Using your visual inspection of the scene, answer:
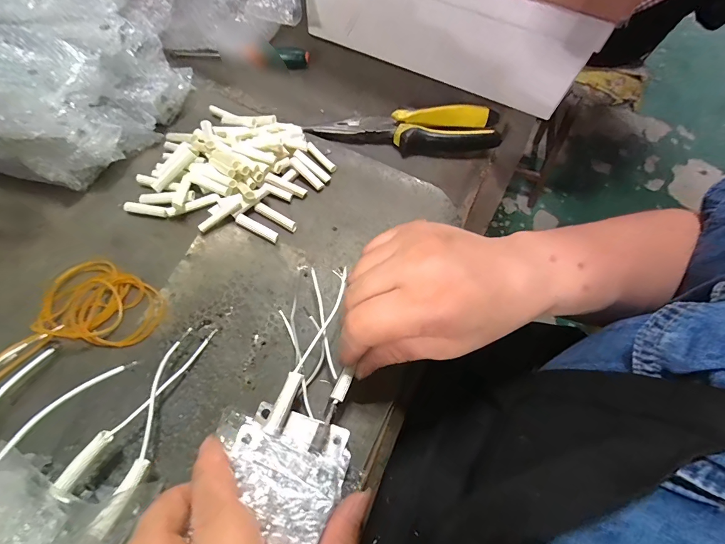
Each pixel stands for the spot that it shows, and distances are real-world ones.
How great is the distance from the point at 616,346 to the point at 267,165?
276mm

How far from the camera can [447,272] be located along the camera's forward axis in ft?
0.566

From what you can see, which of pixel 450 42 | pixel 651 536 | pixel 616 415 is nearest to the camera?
pixel 651 536

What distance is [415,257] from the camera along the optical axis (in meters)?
0.179

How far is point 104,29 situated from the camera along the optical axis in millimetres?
280

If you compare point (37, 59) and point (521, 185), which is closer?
point (37, 59)

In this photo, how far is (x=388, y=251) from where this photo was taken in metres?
0.198

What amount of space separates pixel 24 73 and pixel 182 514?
1.030 feet

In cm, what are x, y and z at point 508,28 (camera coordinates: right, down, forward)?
(13.2, -22.0, 31.5)

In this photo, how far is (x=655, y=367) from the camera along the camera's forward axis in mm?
165

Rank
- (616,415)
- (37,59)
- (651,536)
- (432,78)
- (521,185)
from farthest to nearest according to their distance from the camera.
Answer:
(521,185), (432,78), (37,59), (616,415), (651,536)

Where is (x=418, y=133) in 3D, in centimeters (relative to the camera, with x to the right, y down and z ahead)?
(5.2, -12.8, 32.2)

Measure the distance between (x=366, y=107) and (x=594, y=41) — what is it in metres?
0.206

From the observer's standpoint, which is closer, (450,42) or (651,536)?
(651,536)

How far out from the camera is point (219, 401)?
227mm

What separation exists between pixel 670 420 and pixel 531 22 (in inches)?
12.59

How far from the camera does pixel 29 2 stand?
0.272m

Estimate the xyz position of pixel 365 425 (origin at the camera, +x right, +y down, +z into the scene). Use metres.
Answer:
(0.002, 0.101, 0.229)

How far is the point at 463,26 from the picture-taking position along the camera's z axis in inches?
12.89

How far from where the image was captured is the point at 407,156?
0.333 metres

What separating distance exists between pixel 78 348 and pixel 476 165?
14.12 inches

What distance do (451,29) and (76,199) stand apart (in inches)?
14.59

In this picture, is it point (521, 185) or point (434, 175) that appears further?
point (521, 185)
